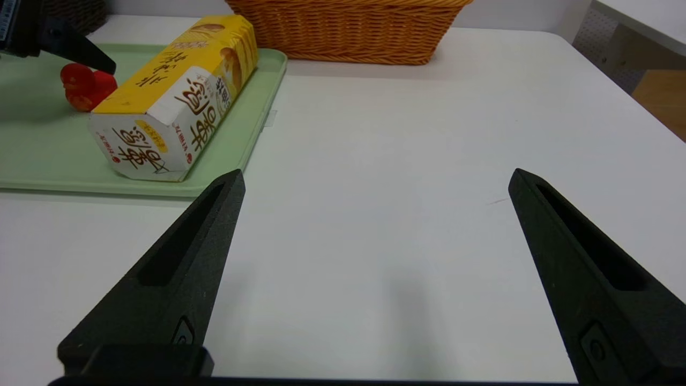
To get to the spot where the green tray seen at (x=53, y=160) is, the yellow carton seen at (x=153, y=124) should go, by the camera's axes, 115 millimeters left, 18 millimeters down and 56 millimeters forward.
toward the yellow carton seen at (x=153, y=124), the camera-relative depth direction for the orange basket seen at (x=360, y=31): closer
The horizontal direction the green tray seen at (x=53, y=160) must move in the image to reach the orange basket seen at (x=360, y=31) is right.
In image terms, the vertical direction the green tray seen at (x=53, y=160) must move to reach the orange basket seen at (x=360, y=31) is up.
